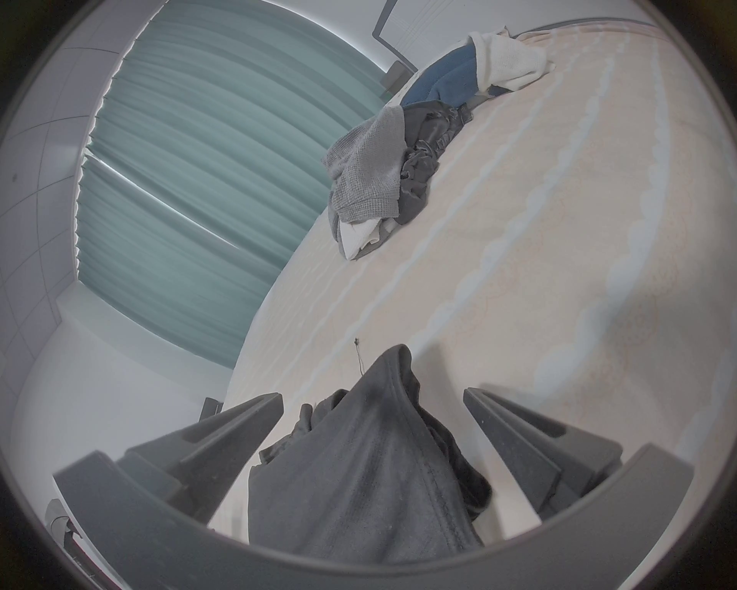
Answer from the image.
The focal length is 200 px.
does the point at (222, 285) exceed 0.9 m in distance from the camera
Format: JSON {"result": true}
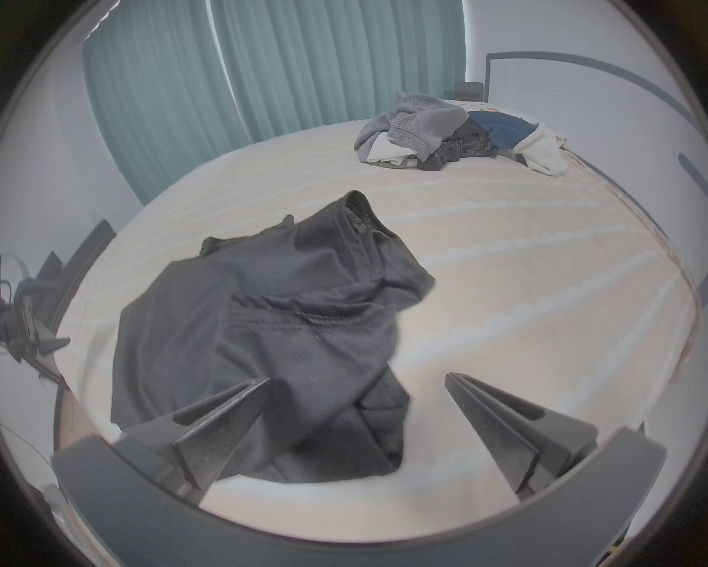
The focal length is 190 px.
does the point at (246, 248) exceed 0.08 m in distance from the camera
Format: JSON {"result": true}
